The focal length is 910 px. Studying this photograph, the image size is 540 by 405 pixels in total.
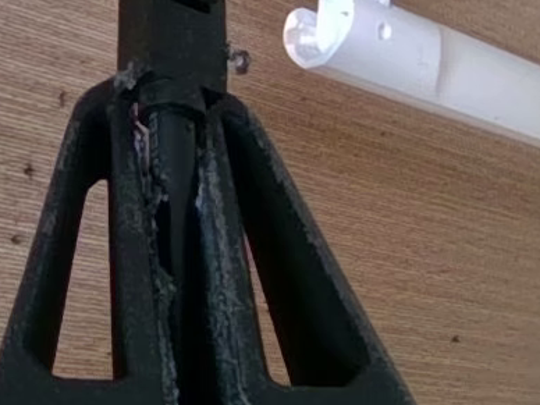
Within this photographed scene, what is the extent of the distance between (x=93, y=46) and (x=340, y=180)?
61 mm

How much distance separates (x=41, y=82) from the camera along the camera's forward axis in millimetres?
139

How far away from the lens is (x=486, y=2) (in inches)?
8.90

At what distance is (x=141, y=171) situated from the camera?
0.104m

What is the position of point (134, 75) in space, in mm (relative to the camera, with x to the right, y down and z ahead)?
(-17, -15, 109)

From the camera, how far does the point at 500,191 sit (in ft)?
0.729

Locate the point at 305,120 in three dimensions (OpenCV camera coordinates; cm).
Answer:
(0.6, -1.6, 18.0)

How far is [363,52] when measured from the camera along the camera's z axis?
151 mm

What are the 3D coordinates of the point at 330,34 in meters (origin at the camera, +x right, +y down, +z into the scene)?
(0.009, -0.028, 0.151)

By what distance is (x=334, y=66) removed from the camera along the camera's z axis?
15.0 cm

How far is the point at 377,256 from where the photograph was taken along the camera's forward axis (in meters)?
0.191

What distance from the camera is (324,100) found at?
18.5 cm

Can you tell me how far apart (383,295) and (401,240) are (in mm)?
13

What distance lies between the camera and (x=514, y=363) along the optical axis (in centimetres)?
21.9
